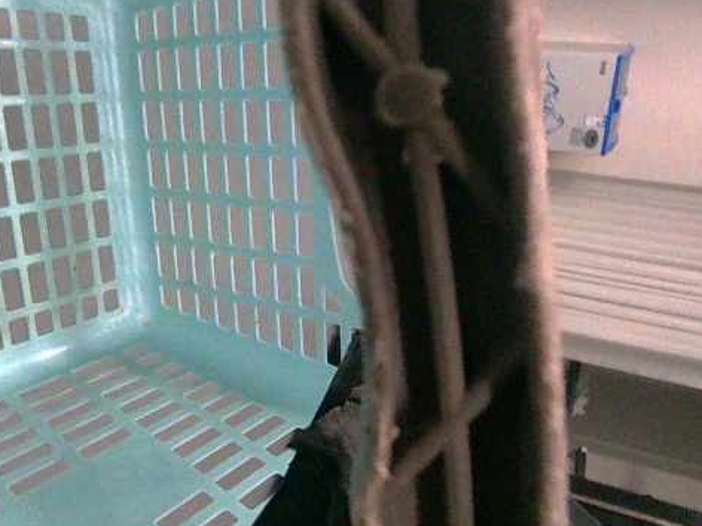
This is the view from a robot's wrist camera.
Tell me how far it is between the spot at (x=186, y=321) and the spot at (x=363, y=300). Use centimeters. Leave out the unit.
28.9
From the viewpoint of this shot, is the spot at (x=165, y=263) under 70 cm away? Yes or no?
Yes.
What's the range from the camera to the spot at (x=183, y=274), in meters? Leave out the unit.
0.340
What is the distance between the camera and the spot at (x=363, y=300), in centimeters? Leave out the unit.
7.7
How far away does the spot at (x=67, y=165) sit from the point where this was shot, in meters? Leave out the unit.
0.310
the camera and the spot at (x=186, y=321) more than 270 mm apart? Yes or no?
Yes.
